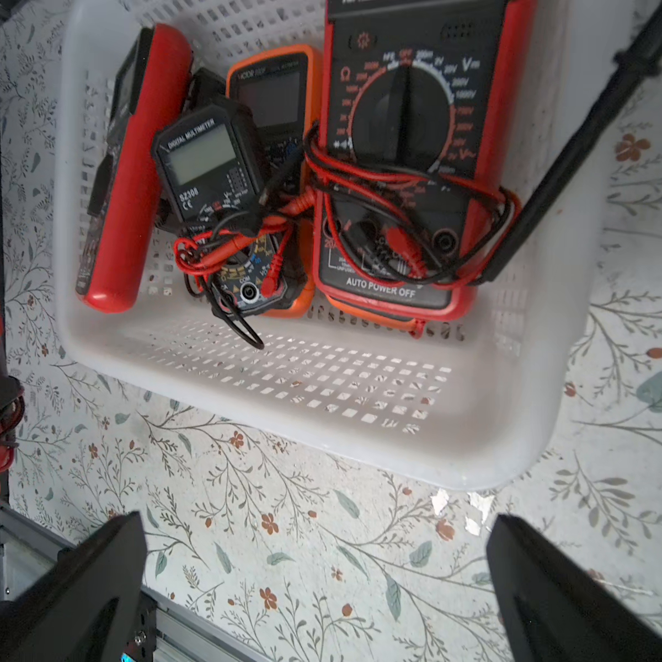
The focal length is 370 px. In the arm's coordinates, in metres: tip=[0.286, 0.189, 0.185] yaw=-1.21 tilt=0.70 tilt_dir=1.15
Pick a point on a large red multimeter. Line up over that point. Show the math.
Large red multimeter: pixel (402, 161)
Where the gripper would land: (413, 451)
Offset right in the image ≈ -0.008 m
Offset up in the image ≈ 0.122 m
Image right, in the arm's axes = (cos(yaw), sin(yaw)) = (cos(-1.21), sin(-1.21)) = (0.353, -0.936)
Image up, in the arm's axes = (-sin(yaw), cos(yaw)) = (0.936, 0.353)
Move = offset right * image right + offset up * image up = -0.008 * (0.353, -0.936) + 0.122 * (0.936, 0.353) = (0.111, 0.051) m
Goal = tip + move = (0.286, 0.189) + (0.111, 0.051) = (0.397, 0.240) m
Length of the move = sqrt(0.111^2 + 0.051^2) = 0.122 m
Lined up to begin with (within 0.02 m)? 0.122 >= 0.02, so no
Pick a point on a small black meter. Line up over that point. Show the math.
Small black meter: pixel (207, 165)
Where the gripper would land: (413, 451)
Offset right in the image ≈ -0.128 m
Offset up in the image ≈ 0.141 m
Image right, in the arm's axes = (cos(yaw), sin(yaw)) = (cos(-1.21), sin(-1.21)) = (0.353, -0.936)
Image up, in the arm's axes = (-sin(yaw), cos(yaw)) = (0.936, 0.353)
Move = offset right * image right + offset up * image up = -0.128 * (0.353, -0.936) + 0.141 * (0.936, 0.353) = (0.087, 0.170) m
Goal = tip + move = (0.286, 0.189) + (0.087, 0.170) = (0.373, 0.359) m
Length of the move = sqrt(0.087^2 + 0.170^2) = 0.191 m
Lined up to begin with (within 0.02 m)? 0.191 >= 0.02, so no
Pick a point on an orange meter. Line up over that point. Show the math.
Orange meter: pixel (271, 86)
Where the gripper would land: (413, 451)
Offset right in the image ≈ -0.119 m
Offset up in the image ≈ 0.211 m
Image right, in the arm's axes = (cos(yaw), sin(yaw)) = (cos(-1.21), sin(-1.21)) = (0.353, -0.936)
Image up, in the arm's axes = (-sin(yaw), cos(yaw)) = (0.936, 0.353)
Move = offset right * image right + offset up * image up = -0.119 * (0.353, -0.936) + 0.211 * (0.936, 0.353) = (0.155, 0.186) m
Goal = tip + move = (0.286, 0.189) + (0.155, 0.186) = (0.441, 0.375) m
Length of the move = sqrt(0.155^2 + 0.186^2) = 0.242 m
Lined up to begin with (within 0.02 m)? 0.242 >= 0.02, so no
